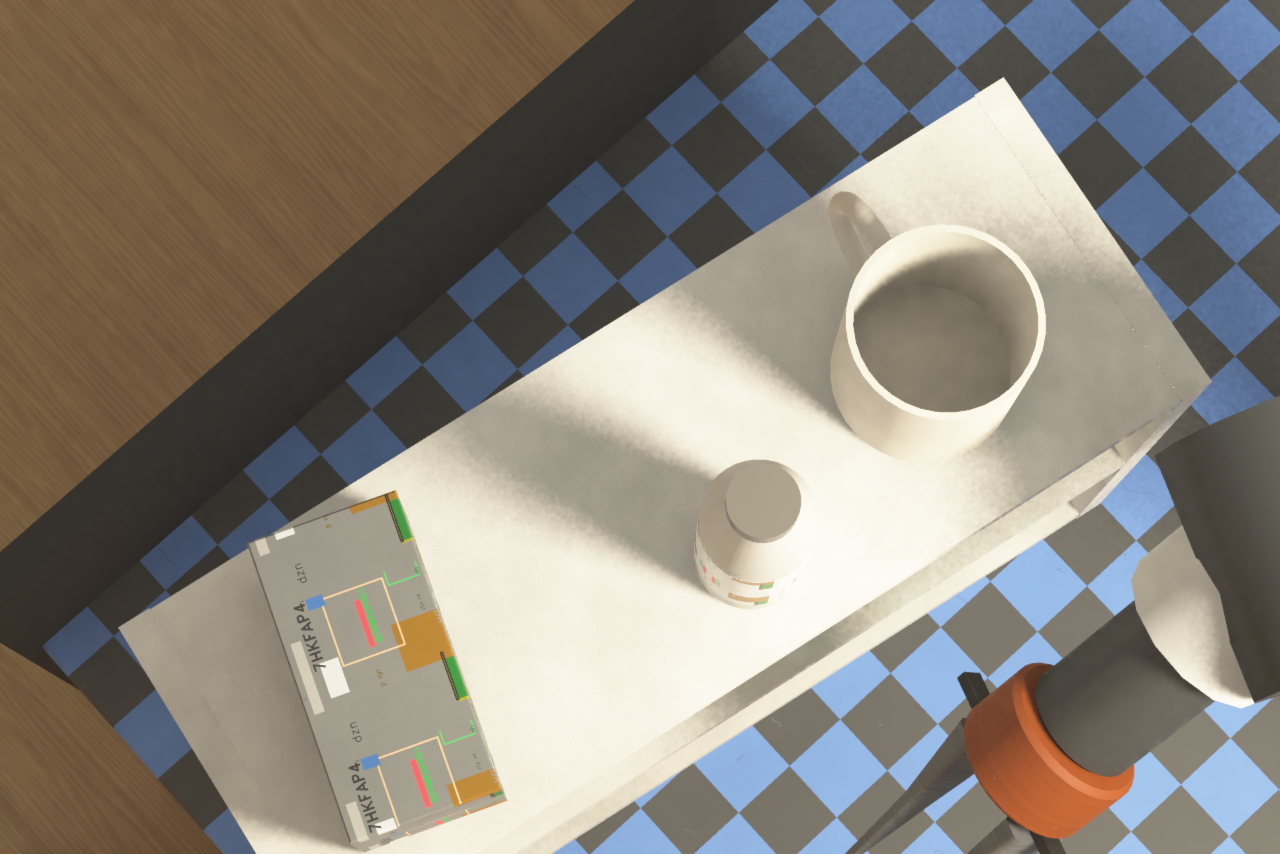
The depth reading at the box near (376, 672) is 1.30 m.
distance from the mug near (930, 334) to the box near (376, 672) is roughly 0.30 m
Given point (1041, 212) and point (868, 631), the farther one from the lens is point (868, 631).
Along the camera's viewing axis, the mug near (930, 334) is 1.40 m out.
